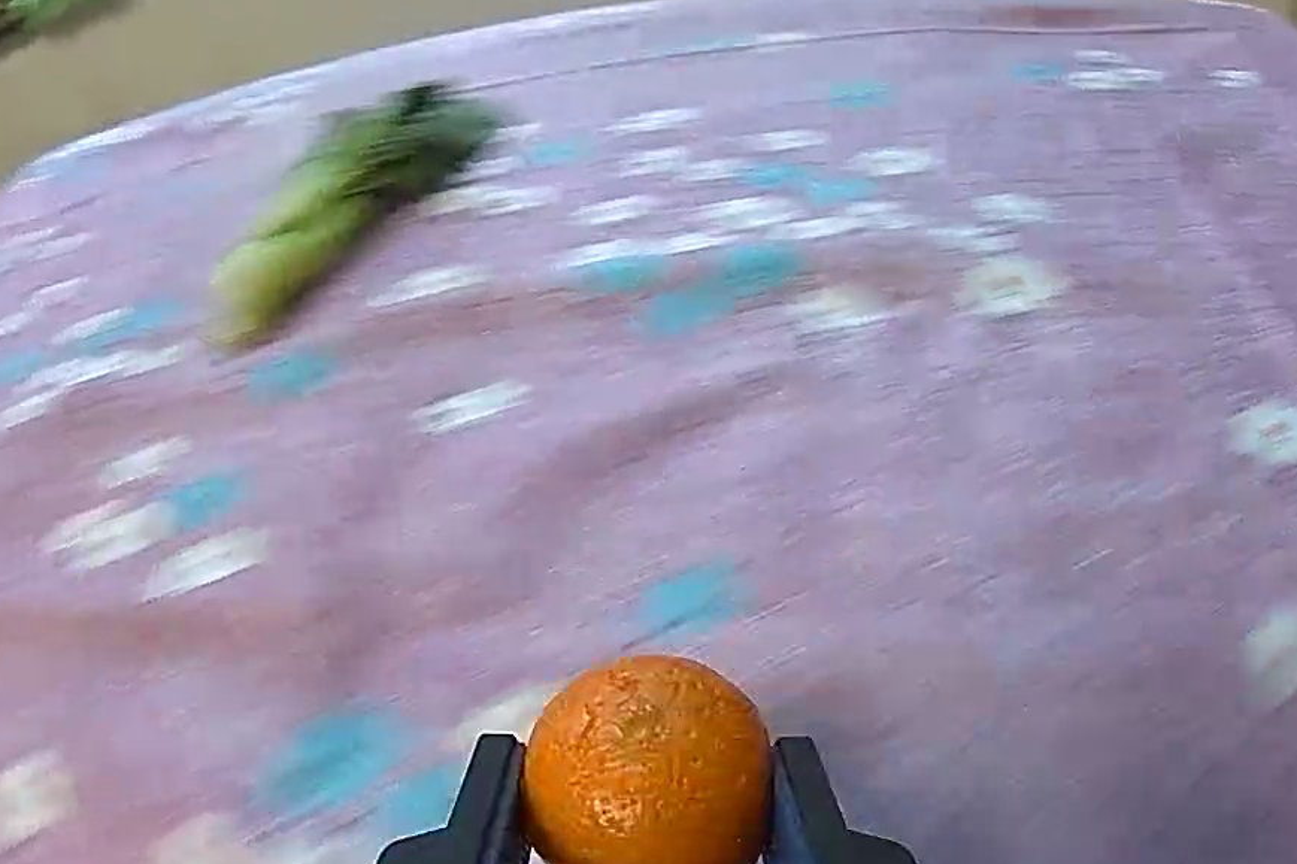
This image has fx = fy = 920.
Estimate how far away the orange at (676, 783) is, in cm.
11.2
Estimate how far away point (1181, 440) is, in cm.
19.1
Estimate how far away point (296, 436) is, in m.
0.257
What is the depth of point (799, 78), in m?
0.365
